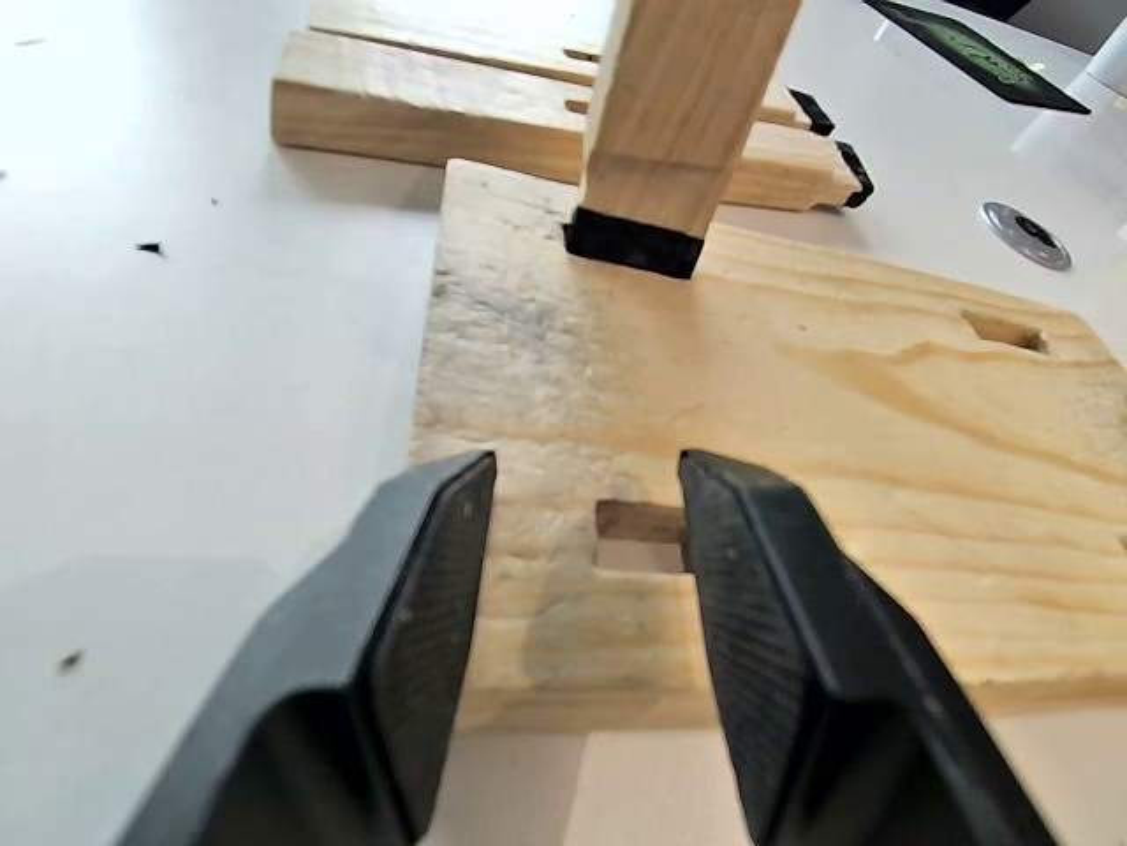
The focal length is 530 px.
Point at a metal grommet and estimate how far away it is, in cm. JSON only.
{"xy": [1018, 230], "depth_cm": 29.7}
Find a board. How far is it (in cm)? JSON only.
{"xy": [944, 415], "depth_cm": 15.8}
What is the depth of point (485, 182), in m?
0.173
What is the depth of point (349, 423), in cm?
13.0
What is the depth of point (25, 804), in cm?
8.6
